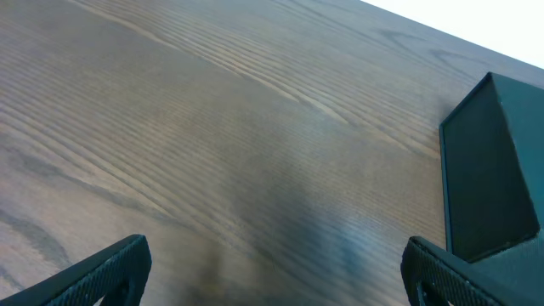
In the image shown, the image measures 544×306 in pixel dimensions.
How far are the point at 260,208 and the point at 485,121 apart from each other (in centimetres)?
22.3

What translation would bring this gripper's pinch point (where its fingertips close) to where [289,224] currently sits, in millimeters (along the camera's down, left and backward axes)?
(25, -13, -130)

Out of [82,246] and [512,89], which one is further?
[512,89]

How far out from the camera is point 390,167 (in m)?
0.28

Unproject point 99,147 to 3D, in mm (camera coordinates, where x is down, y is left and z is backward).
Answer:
(-5, 151, -238)

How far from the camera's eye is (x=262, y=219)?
0.22 m

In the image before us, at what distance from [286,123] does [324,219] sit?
0.11 meters

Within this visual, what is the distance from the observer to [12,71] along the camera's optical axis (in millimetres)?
272

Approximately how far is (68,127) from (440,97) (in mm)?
437

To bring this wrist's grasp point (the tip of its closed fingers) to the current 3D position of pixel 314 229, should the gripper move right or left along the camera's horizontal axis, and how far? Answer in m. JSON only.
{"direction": "right", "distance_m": 0.035}

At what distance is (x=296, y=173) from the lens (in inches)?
10.14

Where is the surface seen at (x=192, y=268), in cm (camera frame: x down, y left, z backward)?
(8.1, 5.7, -19.3)

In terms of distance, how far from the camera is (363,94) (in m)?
0.35

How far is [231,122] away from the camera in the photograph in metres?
0.28

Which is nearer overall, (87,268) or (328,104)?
(87,268)

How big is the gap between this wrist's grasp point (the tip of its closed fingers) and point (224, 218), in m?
0.13

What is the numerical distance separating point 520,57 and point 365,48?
0.33 metres

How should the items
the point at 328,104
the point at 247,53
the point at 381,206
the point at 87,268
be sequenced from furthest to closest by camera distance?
the point at 247,53 > the point at 328,104 > the point at 381,206 > the point at 87,268

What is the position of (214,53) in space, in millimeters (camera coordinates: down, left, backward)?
(-126, 75, -347)

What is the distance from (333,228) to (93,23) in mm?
373

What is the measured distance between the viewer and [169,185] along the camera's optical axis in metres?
0.23

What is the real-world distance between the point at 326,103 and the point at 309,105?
0.02 m

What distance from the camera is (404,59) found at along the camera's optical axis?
16.65 inches

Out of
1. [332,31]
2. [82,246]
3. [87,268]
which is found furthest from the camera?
[332,31]

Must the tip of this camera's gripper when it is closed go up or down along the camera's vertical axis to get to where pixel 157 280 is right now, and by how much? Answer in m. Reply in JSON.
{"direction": "down", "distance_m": 0.052}

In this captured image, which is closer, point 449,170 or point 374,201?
point 374,201

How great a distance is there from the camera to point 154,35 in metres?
0.35
